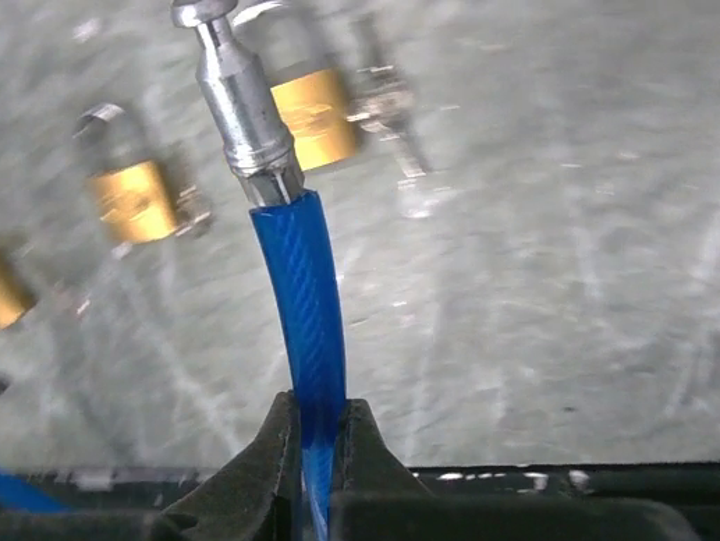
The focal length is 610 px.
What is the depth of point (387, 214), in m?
0.24
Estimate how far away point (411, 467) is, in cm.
29.7
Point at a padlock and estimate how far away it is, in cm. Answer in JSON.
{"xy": [137, 208], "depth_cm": 25.8}
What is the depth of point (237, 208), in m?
0.26
